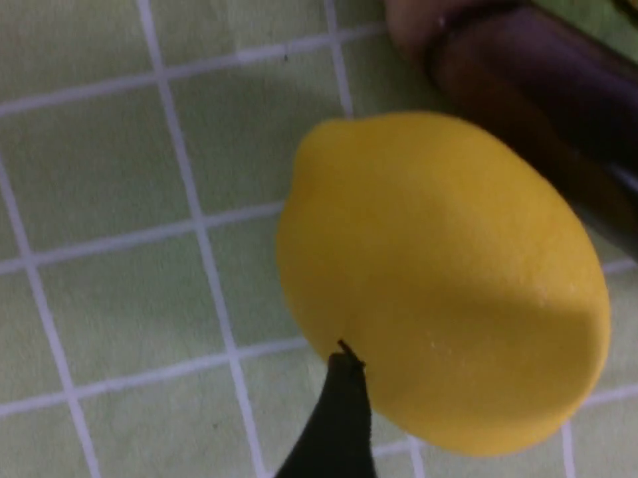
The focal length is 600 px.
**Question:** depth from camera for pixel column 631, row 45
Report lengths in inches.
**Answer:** 7.0 inches

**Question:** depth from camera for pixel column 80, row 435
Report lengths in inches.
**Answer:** 6.8 inches

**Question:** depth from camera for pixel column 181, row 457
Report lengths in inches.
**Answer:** 7.0 inches

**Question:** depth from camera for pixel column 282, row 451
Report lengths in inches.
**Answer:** 7.2 inches

